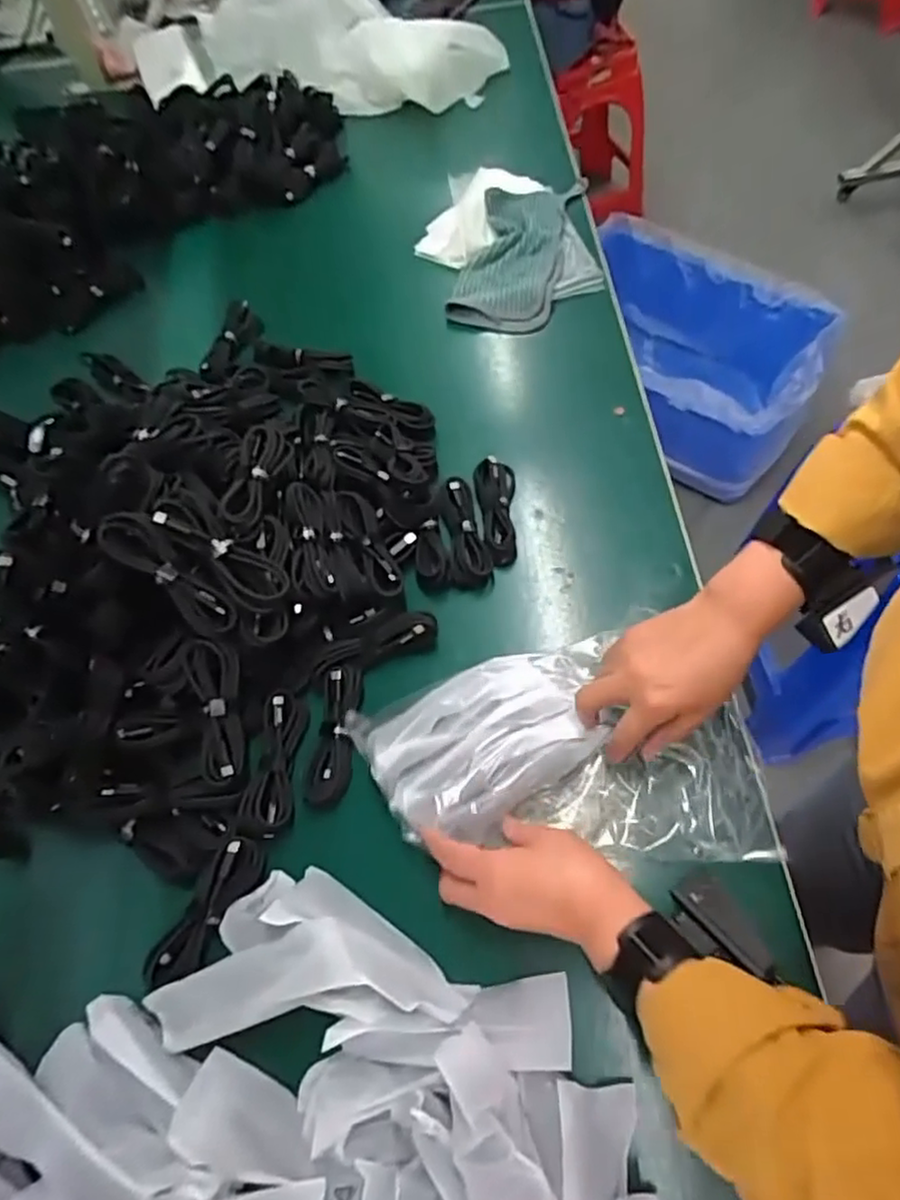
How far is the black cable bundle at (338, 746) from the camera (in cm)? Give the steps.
Edge pixels: (348, 663), (322, 810)
Real size ≈ 12.1 cm
Size in pixels = √((348 - 322)² + (810 - 663)²) = 149 px
Focal length ≈ 660 px
Distance from the camera = focal length × real size / size in pixels = 660 × 12.1 / 149 = 53.6 cm
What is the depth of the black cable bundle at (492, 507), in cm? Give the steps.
Edge pixels: (493, 458), (500, 569)
Real size ≈ 10.3 cm
Size in pixels = √((500 - 493)² + (569 - 458)²) = 111 px
Distance from the camera = focal length × real size / size in pixels = 660 × 10.3 / 111 = 61.2 cm
